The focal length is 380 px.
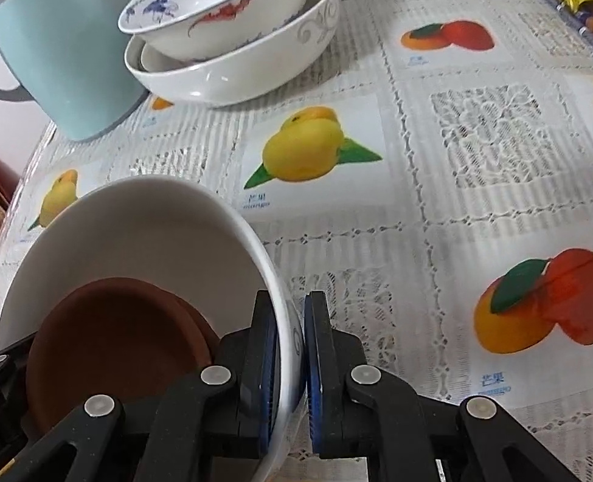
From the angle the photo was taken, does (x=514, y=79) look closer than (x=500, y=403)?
No

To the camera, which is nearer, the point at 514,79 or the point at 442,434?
the point at 442,434

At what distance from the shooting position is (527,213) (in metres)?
0.184

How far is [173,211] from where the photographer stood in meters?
0.127

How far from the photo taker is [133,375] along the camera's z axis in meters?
0.114

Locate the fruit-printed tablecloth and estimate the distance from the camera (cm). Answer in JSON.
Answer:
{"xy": [464, 169], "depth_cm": 20.8}

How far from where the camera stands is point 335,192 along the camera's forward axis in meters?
0.224

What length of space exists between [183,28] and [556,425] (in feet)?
1.042

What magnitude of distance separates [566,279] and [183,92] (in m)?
0.272

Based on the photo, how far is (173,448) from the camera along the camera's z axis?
5.8 centimetres

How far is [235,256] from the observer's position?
0.125 m

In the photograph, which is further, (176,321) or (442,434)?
(176,321)

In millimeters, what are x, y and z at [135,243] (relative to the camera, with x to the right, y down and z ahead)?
(-63, 2, 138)

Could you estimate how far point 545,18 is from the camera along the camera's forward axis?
0.253m

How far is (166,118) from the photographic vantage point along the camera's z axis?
1.037 ft

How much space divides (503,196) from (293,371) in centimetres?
17.2

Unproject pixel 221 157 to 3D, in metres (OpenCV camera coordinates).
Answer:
(-0.056, -0.061, 0.268)

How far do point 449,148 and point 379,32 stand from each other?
153 mm
